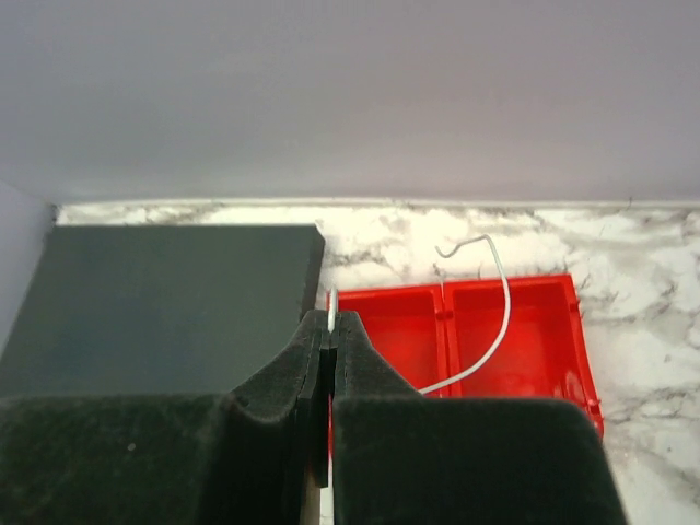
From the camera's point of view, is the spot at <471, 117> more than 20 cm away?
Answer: yep
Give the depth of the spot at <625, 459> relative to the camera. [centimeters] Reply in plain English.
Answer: From where the picture was taken, the spot at <625, 459> is about 40.3 cm away.
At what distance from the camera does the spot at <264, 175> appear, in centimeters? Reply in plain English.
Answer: In this image, the depth of the spot at <264, 175> is roughly 57.1 cm.
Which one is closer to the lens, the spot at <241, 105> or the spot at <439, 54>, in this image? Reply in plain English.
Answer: Out of the spot at <241, 105> and the spot at <439, 54>, closest to the camera is the spot at <439, 54>.
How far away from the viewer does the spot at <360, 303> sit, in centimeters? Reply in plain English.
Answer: The camera is separated from the spot at <360, 303> by 46.2 cm.
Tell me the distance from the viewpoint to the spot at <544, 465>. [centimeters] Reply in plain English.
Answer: The range from the camera to the spot at <544, 465> is 3.0 cm.
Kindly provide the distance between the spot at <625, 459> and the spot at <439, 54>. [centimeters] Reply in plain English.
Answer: The actual distance between the spot at <625, 459> and the spot at <439, 54> is close to 40.7 cm.
